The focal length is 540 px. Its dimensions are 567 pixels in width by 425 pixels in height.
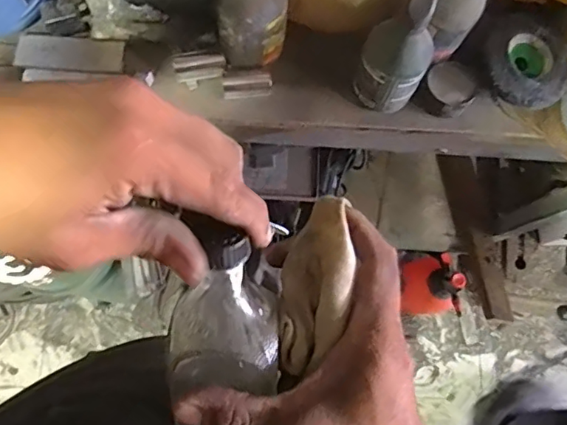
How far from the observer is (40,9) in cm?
54.7

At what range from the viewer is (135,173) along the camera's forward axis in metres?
0.218

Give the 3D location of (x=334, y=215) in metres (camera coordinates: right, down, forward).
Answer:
(0.029, 0.001, 0.308)

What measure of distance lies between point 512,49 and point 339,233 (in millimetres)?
362

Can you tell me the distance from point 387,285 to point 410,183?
3.311ft

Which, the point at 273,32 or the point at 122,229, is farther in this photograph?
the point at 273,32

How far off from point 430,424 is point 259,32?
1.289m

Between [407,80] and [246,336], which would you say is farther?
[407,80]

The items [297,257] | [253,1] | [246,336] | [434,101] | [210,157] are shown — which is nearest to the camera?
[210,157]

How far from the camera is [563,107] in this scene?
1.832 feet

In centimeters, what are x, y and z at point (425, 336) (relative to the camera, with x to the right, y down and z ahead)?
(39.4, 34.4, 150.6)

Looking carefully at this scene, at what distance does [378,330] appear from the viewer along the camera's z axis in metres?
0.285

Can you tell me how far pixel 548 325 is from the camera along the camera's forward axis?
4.999 feet

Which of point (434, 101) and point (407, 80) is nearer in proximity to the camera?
point (407, 80)

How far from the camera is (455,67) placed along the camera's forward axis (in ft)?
1.799

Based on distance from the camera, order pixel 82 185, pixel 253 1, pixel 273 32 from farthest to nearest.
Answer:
pixel 273 32
pixel 253 1
pixel 82 185

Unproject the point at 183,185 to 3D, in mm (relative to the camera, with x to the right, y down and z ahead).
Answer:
(-43, -12, 230)

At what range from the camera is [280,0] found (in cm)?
46.9

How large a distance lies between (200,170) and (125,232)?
4.7 centimetres

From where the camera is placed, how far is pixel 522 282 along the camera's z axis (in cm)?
145.6

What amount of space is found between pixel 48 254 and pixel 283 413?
5.58 inches

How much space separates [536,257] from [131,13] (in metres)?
1.253

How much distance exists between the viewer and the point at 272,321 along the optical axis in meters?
0.292
